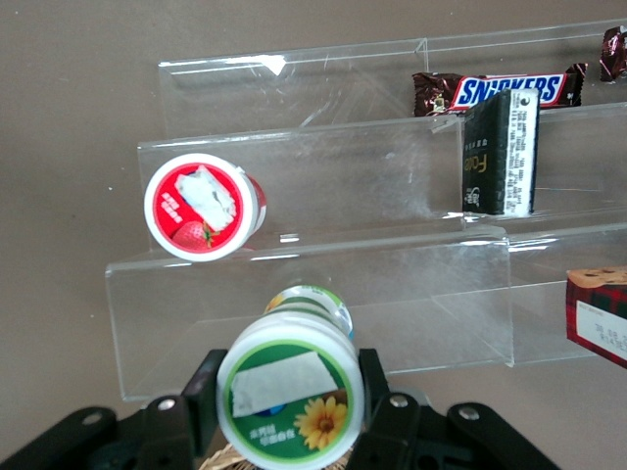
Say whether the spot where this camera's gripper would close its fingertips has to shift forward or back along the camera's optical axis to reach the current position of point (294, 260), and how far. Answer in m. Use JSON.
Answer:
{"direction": "forward", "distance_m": 0.060}

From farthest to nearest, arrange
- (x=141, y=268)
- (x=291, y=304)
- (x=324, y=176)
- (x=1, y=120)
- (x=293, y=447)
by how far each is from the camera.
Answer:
(x=1, y=120)
(x=324, y=176)
(x=141, y=268)
(x=291, y=304)
(x=293, y=447)

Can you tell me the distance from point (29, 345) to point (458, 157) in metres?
0.424

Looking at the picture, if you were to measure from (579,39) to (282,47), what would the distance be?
0.281 meters

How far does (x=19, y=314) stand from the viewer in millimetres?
358

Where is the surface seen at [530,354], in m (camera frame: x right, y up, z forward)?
(0.128, -0.072, 0.226)

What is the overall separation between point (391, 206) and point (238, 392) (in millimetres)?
191

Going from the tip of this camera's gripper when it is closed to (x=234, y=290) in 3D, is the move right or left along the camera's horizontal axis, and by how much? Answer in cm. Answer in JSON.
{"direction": "left", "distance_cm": 3.8}

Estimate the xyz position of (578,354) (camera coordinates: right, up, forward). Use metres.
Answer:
(0.154, -0.071, 0.221)

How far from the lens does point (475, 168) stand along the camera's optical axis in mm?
243

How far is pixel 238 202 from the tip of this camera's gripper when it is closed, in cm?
8.4

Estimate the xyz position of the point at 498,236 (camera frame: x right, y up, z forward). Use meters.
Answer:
(0.105, -0.001, 0.218)

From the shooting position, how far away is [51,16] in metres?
0.340

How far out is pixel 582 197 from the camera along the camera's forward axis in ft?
1.179

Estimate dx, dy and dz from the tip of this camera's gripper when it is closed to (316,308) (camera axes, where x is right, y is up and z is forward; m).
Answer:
(0.009, 0.022, 0.006)

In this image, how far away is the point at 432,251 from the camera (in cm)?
21.8

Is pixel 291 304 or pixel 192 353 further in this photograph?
pixel 192 353

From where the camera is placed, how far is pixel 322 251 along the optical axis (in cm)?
21.5

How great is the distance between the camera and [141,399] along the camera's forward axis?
21.6 centimetres

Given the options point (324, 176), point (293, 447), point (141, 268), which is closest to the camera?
point (293, 447)

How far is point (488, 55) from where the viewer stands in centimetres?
35.3

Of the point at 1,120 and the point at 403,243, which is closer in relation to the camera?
the point at 403,243

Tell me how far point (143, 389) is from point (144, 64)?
0.933 ft

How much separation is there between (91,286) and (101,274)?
0.015 m

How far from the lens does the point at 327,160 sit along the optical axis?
277 mm

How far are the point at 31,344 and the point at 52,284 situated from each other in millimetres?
63

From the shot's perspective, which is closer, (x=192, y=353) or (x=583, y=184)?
(x=192, y=353)
